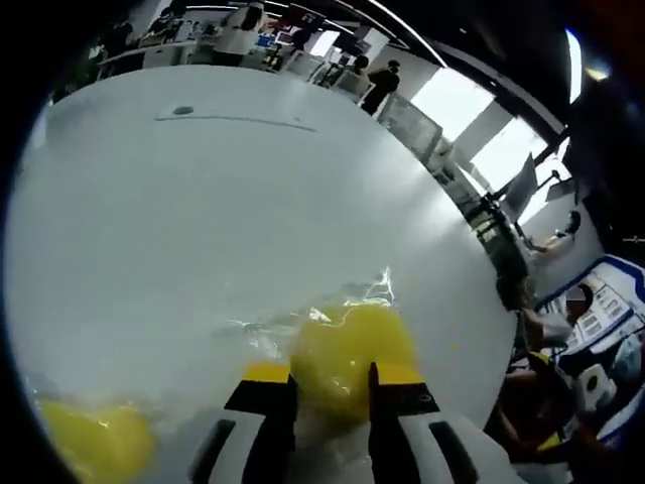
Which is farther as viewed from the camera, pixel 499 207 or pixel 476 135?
pixel 476 135

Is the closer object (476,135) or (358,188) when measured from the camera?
(358,188)

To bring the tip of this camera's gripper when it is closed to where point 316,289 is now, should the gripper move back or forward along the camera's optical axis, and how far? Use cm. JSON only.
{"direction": "forward", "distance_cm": 3.6}

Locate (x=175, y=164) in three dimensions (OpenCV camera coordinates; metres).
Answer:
(-0.147, -0.091, 0.144)

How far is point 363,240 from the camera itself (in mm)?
219

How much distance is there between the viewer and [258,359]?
4.45 inches

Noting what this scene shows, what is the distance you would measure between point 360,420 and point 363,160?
14.18 inches

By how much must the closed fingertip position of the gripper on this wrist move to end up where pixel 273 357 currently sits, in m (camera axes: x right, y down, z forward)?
(-0.034, 0.008, -0.006)

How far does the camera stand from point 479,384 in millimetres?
206

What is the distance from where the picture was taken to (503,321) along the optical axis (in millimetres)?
349

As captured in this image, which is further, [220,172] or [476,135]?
[476,135]

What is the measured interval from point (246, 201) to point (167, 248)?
79 mm

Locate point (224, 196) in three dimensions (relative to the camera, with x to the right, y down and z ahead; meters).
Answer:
(-0.092, -0.056, 0.158)

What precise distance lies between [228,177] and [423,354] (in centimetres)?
25.1

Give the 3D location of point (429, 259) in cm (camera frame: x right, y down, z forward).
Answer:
(13.4, -0.4, 27.7)

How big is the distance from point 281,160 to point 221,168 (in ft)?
0.246

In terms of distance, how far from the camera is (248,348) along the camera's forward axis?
113mm

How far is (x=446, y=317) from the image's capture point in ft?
0.767

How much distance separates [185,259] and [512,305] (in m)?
0.654

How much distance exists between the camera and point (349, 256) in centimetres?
19.6

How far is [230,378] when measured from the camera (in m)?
0.098

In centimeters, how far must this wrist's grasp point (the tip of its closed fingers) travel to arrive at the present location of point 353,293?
6.0

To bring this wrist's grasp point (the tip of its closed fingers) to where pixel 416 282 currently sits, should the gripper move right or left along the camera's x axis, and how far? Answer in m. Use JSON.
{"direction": "right", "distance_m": 0.098}

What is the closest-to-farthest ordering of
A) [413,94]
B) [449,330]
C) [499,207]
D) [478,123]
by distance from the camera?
1. [449,330]
2. [499,207]
3. [478,123]
4. [413,94]

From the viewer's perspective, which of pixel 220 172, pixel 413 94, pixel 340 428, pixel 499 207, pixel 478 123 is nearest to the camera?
pixel 340 428

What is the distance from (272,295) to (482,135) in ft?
14.084

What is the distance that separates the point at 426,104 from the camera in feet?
10.250
